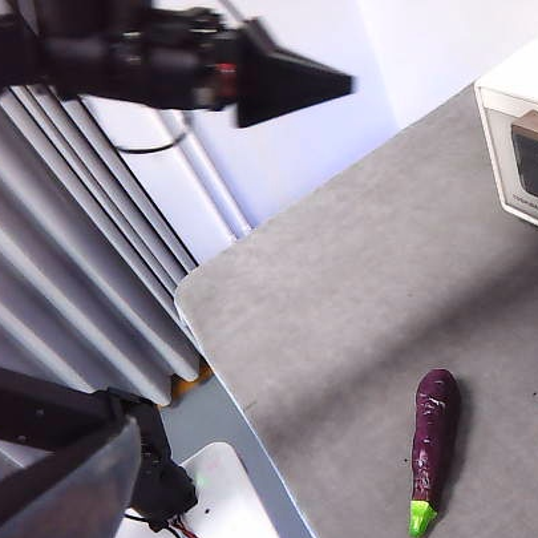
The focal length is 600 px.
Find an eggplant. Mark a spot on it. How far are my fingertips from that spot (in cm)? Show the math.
Where the fingertips would meet: pixel (358, 460), depth ~ 12.3 cm
Eggplant: pixel (439, 395), depth ~ 58.8 cm
Ahead = object depth - fingertip depth = 58.8 - 12.3 = 46.5 cm
Right of the fingertips ~ 8.3 cm
Down from the fingertips ~ 4.8 cm
Straight-line distance = sqrt(ahead**2 + right**2 + down**2) = sqrt(46.5**2 + 8.3**2 + 4.8**2) = 47.5 cm
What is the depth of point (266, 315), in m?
0.818
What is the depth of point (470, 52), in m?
1.201
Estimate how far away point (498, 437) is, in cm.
57.5
